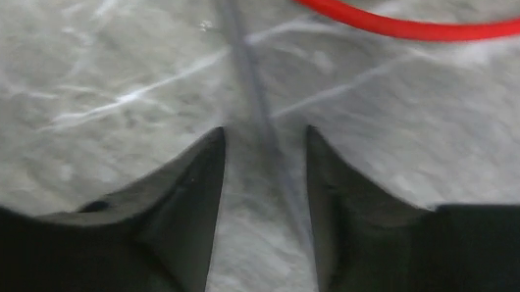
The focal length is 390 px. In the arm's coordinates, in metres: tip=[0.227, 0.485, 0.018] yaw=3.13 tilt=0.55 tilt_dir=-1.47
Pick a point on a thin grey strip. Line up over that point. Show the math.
Thin grey strip: at (248, 82)
Going straight down, the gripper lands at: (264, 133)
Gap right in the image ≈ -0.005 m
Gap up in the image ≈ 0.022 m
Image right, in the arm's axes = (cos(yaw), sin(yaw)) = (cos(3.13), sin(3.13)) = (-1.000, 0.012)
Image up, in the arm's axes = (-sin(yaw), cos(yaw)) = (-0.012, -1.000)
Move = gap right · image right + gap up · image up = -0.005 · (-1.000, 0.012) + 0.022 · (-0.012, -1.000) = (0.005, -0.022) m
New position = tip + move = (0.227, 0.485) + (0.005, -0.022) = (0.232, 0.463) m
Length of the move = √(0.005² + (-0.022)²) = 0.023 m
Already lined up (within 0.02 m)? 0.023 ≥ 0.02, so no
